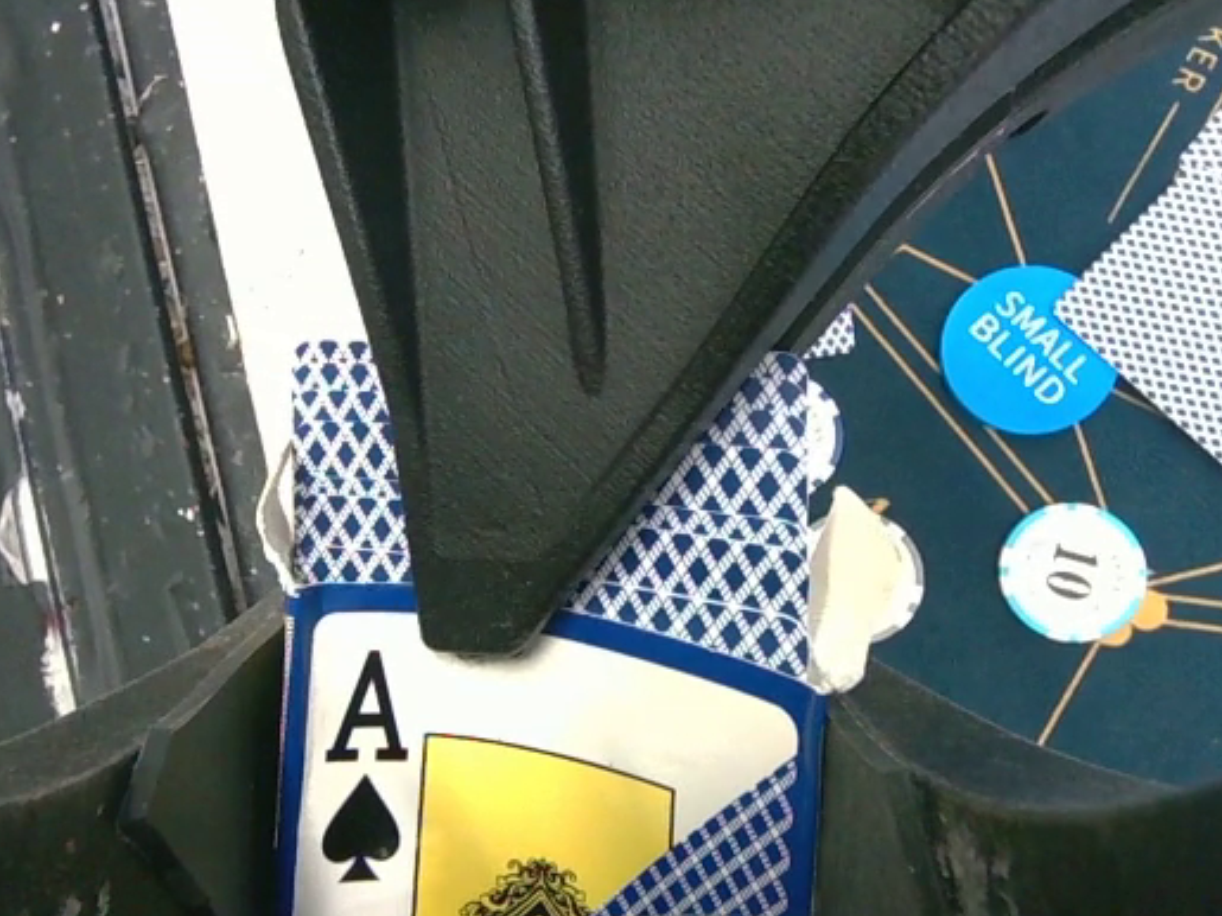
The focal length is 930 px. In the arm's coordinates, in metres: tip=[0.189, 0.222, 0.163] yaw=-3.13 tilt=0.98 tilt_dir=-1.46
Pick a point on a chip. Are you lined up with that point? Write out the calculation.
Chip: pixel (1073, 573)
Spot straight below the gripper: (540, 596)
Offset right in the picture ≈ 0.128 m
Offset up in the picture ≈ 0.001 m
Picture right, in the arm's axes = (cos(yaw), sin(yaw)) = (cos(-3.13), sin(-3.13)) = (-1.000, -0.012)
Picture up, in the arm's axes = (-sin(yaw), cos(yaw)) = (0.012, -1.000)
Move = offset right × picture right + offset up × picture up = 0.128 × (-1.000, -0.012) + 0.001 × (0.012, -1.000) = (-0.128, -0.003) m
New position = tip + move = (0.189, 0.222) + (-0.128, -0.003) = (0.061, 0.219) m
Distance to move = √((-0.128)² + (-0.003)²) = 0.128 m
Lined up (within 0.02 m)? 0.128 ≥ 0.02, so no
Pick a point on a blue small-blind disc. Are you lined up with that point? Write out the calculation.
Blue small-blind disc: pixel (1021, 371)
Spot straight below the gripper: (540, 596)
Offset right in the picture ≈ 0.117 m
Offset up in the picture ≈ 0.060 m
Picture right, in the arm's axes = (cos(yaw), sin(yaw)) = (cos(-3.13), sin(-3.13)) = (-1.000, -0.012)
Picture up, in the arm's axes = (-sin(yaw), cos(yaw)) = (0.012, -1.000)
Move = offset right × picture right + offset up × picture up = 0.117 × (-1.000, -0.012) + 0.060 × (0.012, -1.000) = (-0.116, -0.061) m
New position = tip + move = (0.189, 0.222) + (-0.116, -0.061) = (0.073, 0.161) m
Distance to move = √((-0.116)² + (-0.061)²) = 0.131 m
Lined up (within 0.02 m)? 0.131 ≥ 0.02, so no
